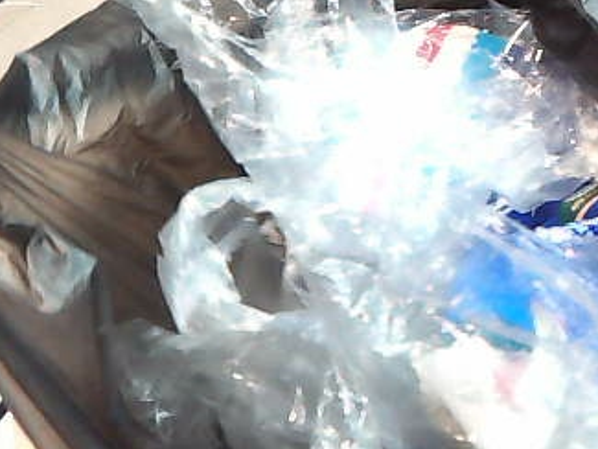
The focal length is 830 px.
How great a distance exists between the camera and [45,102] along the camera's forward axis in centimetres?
19.1

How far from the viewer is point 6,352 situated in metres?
0.154

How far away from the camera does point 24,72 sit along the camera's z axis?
19.1 centimetres

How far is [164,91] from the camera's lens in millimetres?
209

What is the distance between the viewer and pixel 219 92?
0.208 meters

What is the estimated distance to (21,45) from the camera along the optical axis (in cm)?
248.5

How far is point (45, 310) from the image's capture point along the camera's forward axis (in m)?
0.158
